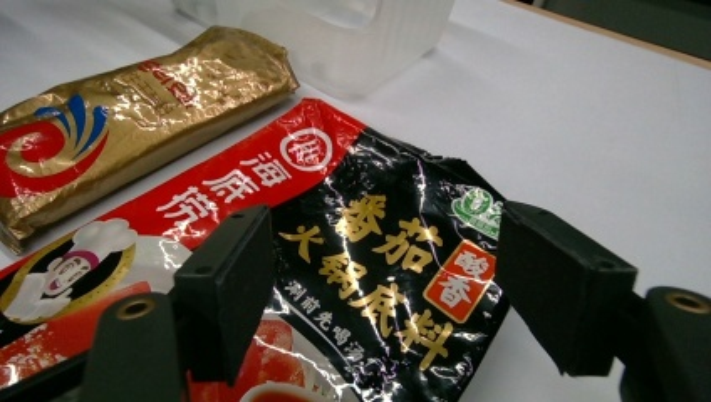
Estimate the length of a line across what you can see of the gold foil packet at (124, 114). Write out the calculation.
Actual size ≈ 6.2 cm
Edge pixels: (101, 73), (156, 168)
Apparent size = √((156 - 101)² + (168 - 73)²) = 110 px
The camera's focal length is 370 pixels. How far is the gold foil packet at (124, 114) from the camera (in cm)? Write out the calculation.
Depth = focal length × actual size / apparent size = 370 × 6.2 / 110 = 20.9 cm
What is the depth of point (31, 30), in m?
0.284
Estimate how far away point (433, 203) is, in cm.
15.8
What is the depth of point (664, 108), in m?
0.285
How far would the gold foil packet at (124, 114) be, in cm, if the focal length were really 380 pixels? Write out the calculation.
Depth = focal length × actual size / apparent size = 380 × 6.2 / 110 = 21.4 cm
